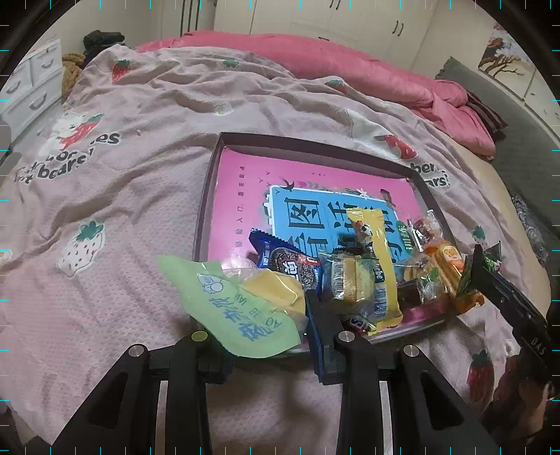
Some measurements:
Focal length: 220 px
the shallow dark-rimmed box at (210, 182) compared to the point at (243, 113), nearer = The shallow dark-rimmed box at (210, 182).
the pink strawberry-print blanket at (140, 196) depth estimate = 18.6 centimeters.
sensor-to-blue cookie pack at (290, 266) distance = 15.7 centimeters.
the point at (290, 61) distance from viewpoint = 43.8 centimeters.
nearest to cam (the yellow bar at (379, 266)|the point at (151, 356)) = The point at (151, 356).
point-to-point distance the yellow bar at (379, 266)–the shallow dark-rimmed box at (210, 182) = 16.8 centimeters.
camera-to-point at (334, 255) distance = 15.3 centimeters.
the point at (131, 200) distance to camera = 18.3 centimeters.
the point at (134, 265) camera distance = 14.8 centimeters.
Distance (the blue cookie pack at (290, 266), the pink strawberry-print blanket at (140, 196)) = 16.4 centimeters.
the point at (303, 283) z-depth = 15.2 centimeters.
